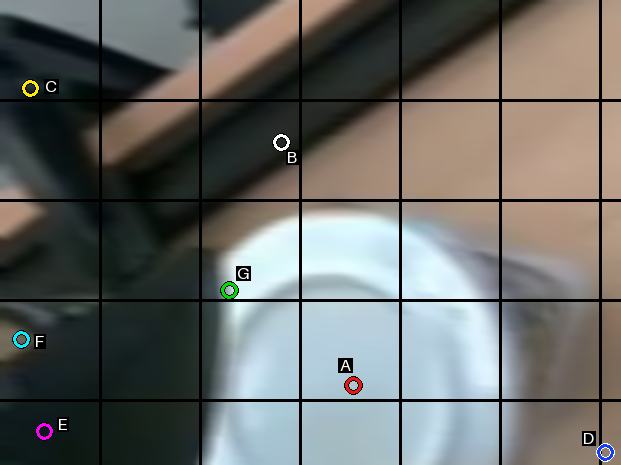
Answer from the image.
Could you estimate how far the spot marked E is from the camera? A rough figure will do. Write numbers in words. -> seven centimetres
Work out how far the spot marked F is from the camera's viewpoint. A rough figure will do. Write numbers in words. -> fifteen centimetres
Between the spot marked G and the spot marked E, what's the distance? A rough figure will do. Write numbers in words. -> six centimetres
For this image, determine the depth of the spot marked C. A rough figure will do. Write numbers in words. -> twenty-three centimetres
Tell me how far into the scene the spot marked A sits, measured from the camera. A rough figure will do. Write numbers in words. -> twelve centimetres
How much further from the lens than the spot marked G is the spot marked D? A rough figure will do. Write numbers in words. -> nine centimetres
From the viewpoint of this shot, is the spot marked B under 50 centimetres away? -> yes
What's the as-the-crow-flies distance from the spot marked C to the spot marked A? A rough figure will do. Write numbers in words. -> fifteen centimetres
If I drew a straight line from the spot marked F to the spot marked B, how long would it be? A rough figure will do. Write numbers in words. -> nine centimetres
